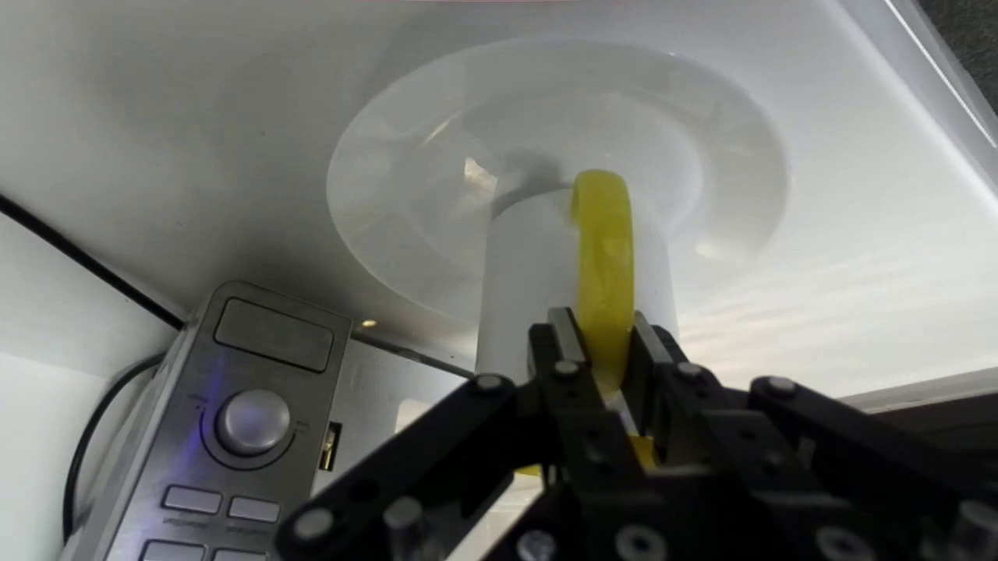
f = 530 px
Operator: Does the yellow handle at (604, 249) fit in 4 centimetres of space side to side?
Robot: yes
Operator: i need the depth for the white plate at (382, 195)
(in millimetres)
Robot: approx. 226 millimetres
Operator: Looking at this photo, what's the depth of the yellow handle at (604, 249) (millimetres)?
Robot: approx. 159 millimetres
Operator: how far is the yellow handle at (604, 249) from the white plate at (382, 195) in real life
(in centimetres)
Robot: approx. 10.8 centimetres
